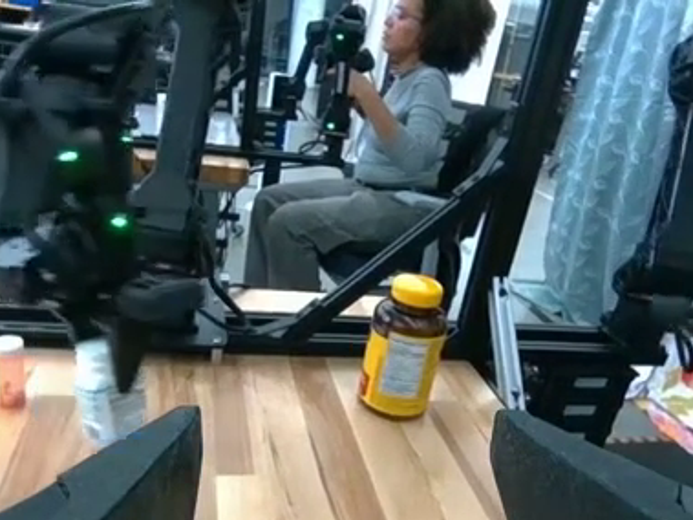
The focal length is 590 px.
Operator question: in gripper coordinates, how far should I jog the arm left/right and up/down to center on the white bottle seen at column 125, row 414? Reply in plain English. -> Aligning the claw with the white bottle seen at column 125, row 414 in gripper coordinates takes 146 mm to the left and 152 mm down.
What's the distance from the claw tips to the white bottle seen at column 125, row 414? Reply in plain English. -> Measured at the fingertips, my distance to the white bottle seen at column 125, row 414 is 364 mm.
